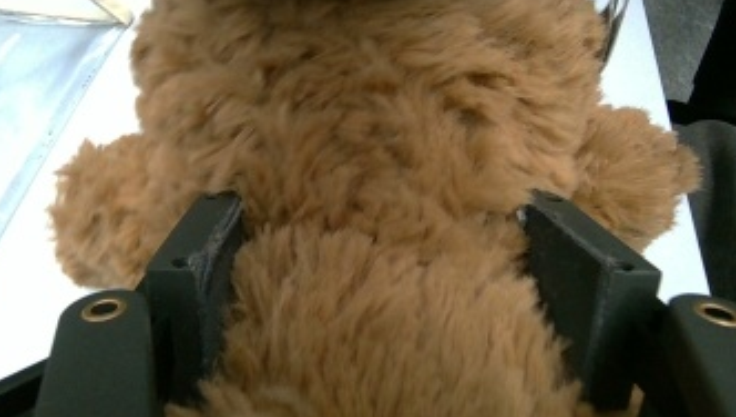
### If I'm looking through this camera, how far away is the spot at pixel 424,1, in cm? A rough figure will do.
12 cm

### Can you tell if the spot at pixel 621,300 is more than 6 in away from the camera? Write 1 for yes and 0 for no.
0

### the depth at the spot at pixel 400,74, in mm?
109 mm

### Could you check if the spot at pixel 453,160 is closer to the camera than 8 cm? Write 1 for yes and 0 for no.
0

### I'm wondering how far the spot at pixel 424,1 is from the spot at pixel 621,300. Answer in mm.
81 mm

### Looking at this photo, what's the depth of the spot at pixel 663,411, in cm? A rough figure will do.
7 cm

